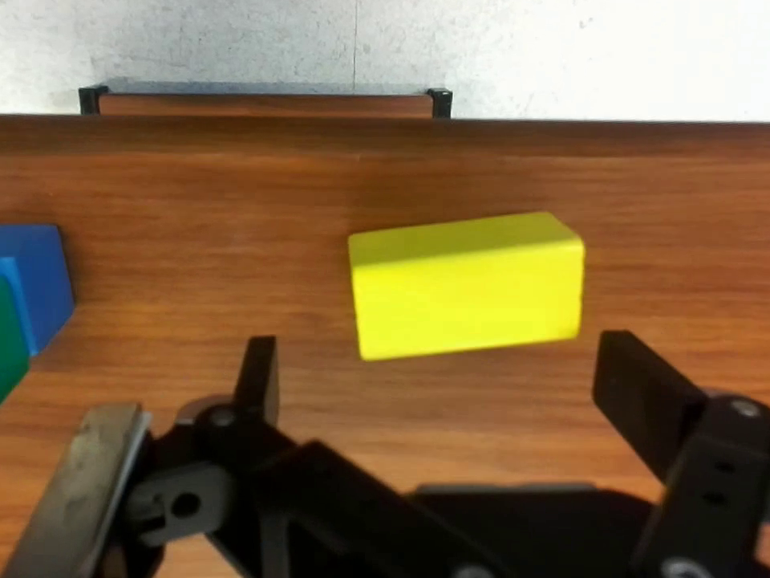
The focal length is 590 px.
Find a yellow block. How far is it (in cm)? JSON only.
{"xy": [469, 282], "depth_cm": 15.5}
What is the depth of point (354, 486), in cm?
8.7
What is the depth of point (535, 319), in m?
0.16
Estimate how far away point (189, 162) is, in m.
0.17
